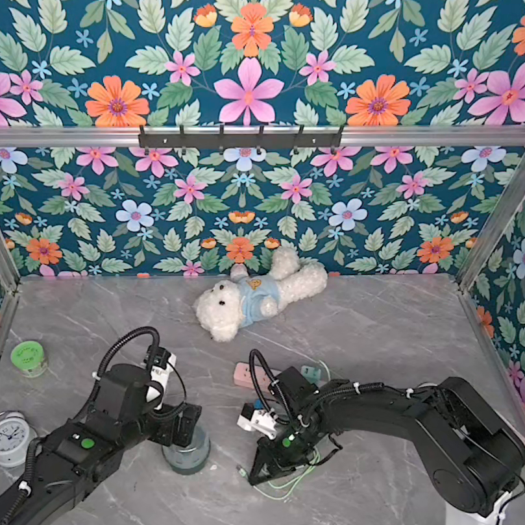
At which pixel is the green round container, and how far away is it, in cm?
(27, 358), 101.9 cm
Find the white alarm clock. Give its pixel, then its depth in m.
(8, 435), 0.923 m
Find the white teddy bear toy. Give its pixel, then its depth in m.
(223, 307), 1.060 m
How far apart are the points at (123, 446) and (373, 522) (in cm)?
50.5
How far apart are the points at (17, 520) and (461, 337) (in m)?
1.012
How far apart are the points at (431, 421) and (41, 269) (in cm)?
102.8
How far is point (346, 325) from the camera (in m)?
1.139
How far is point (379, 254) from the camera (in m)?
1.213
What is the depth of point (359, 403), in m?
0.649
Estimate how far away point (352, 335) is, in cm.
112.3
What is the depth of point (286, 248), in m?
1.184
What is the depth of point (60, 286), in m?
1.239
